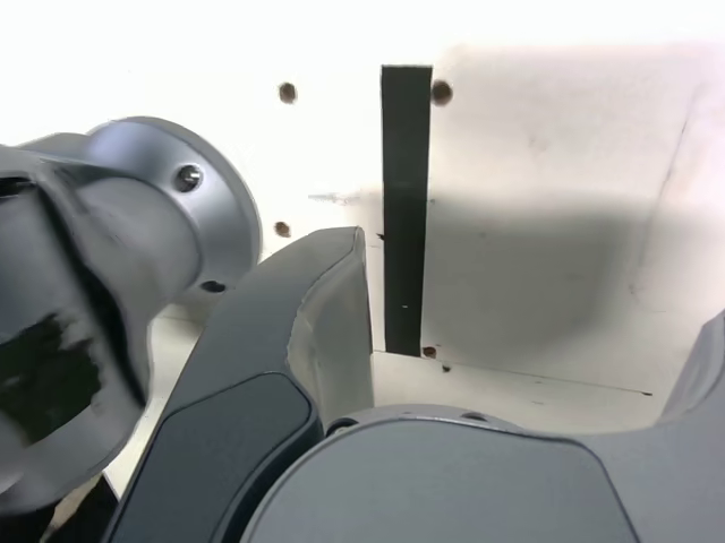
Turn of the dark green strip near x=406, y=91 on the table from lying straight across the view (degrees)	88
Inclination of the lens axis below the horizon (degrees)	54
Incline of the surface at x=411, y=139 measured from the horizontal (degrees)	1
